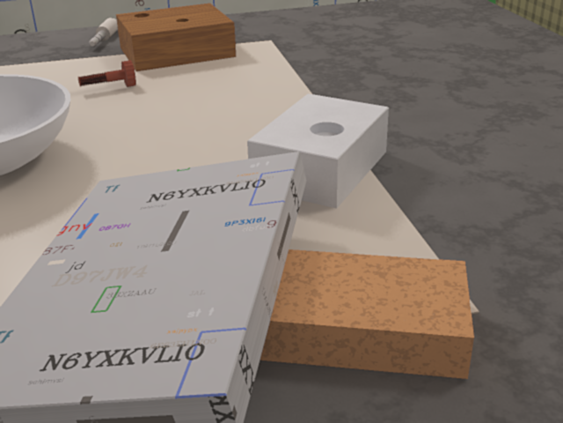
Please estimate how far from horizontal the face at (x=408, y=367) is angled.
90 degrees
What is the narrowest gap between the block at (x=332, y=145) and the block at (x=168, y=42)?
6.6 inches
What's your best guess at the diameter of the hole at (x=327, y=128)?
0.7 inches
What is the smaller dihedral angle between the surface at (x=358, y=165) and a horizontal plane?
90 degrees
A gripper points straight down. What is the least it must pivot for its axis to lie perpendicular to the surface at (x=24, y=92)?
62 degrees
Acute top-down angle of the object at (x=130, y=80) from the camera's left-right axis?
24 degrees
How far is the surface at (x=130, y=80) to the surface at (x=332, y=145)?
8.5 inches
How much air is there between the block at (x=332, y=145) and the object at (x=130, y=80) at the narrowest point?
6.0 inches
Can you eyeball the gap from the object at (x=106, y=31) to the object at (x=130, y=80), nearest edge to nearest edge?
3.6 inches
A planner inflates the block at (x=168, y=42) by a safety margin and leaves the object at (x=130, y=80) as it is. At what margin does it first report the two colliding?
0.8 inches
